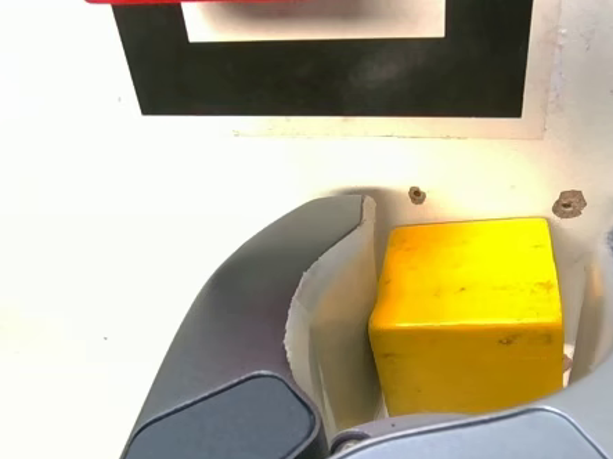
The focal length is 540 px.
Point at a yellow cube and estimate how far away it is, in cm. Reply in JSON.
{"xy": [467, 338], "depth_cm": 11.2}
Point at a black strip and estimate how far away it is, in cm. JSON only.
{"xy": [467, 72], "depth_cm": 12.4}
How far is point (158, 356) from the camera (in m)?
0.195
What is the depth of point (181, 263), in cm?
17.0
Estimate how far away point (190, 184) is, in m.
0.154
